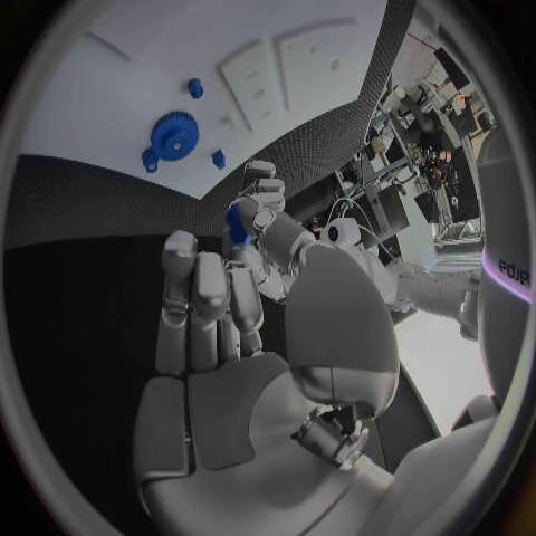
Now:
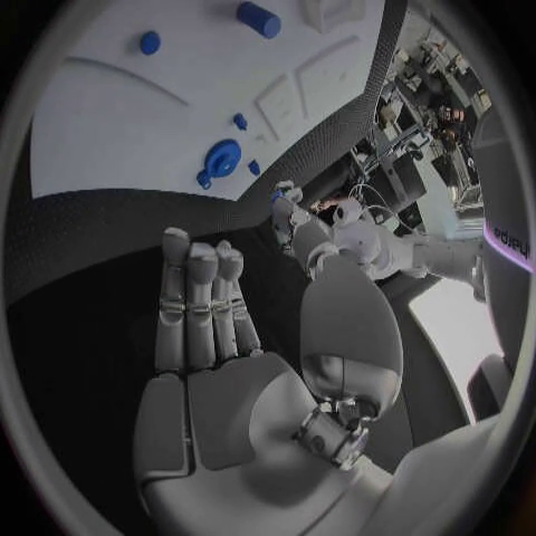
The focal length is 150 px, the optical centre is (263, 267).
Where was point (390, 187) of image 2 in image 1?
[373, 216]
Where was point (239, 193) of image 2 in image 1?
[203, 191]
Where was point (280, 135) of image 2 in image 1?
[254, 124]
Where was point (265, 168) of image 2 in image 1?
[234, 165]
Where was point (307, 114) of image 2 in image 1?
[289, 105]
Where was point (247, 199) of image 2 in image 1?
[212, 199]
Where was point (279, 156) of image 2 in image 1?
[253, 154]
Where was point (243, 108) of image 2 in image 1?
[203, 73]
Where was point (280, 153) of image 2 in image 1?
[254, 150]
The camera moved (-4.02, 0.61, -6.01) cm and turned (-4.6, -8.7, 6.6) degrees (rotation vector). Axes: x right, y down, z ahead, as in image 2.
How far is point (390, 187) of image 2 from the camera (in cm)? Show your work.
Same point in image 1: (373, 216)
Lens distortion: too large to triangulate
Depth: about 88.3 cm
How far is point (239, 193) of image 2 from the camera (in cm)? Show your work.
Same point in image 1: (203, 191)
Lens distortion: too large to triangulate
Depth: about 35.9 cm
